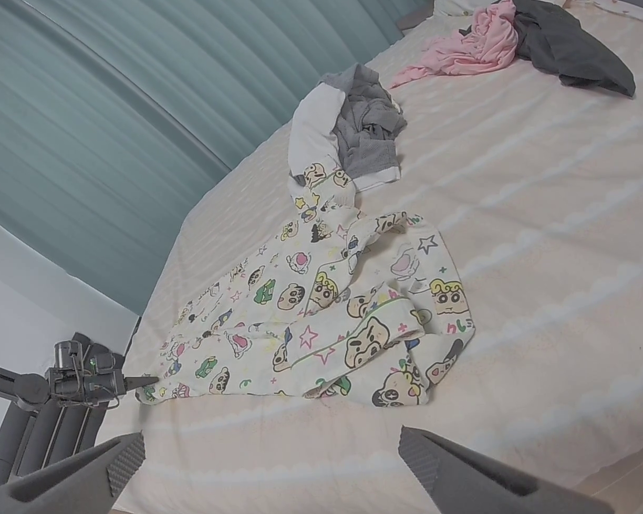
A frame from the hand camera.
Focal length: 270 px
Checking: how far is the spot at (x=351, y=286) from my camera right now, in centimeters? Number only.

34.6

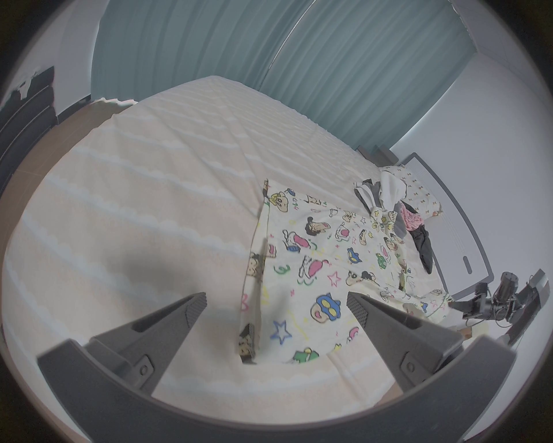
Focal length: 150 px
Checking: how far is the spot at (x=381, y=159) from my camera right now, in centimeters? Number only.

150.7

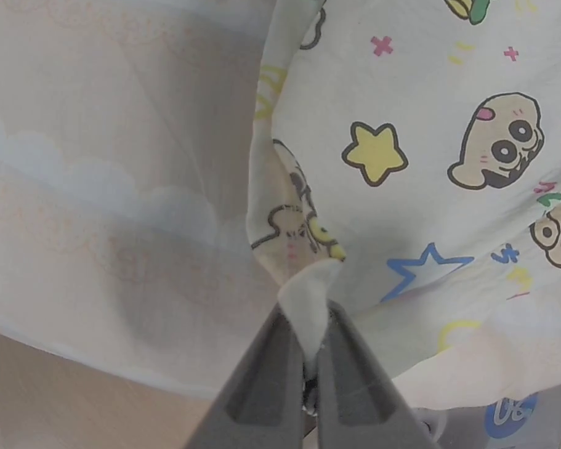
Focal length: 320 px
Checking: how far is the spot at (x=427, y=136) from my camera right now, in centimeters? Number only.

10.4

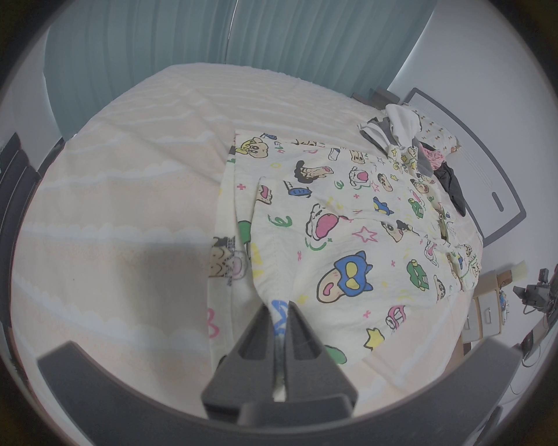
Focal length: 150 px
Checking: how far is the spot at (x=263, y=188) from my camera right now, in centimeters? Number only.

13.1

